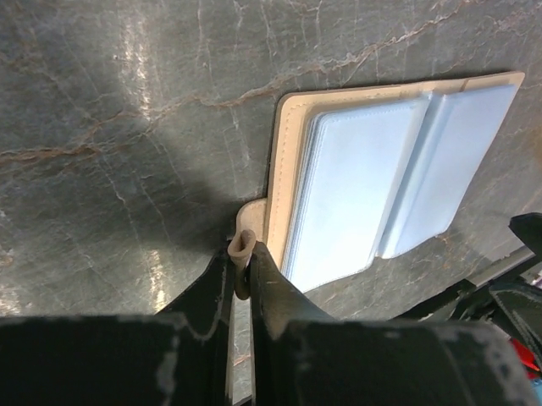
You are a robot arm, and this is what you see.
As far as I can tell, the spot at [289, 180] is 5.7 inches from the camera.
Measured from the camera, the closer of the spot at [541, 156] and the spot at [171, 198] is the spot at [171, 198].
In this photo, of the spot at [391, 252] and the spot at [208, 57], the one closer to the camera is the spot at [208, 57].
The camera's distance to the spot at [48, 141] comes out to 3.6 inches.
The range from the camera to the spot at [85, 88] is 3.5 inches.
The 3D distance between the spot at [289, 180] and the spot at [85, 88] comes to 3.1 inches.
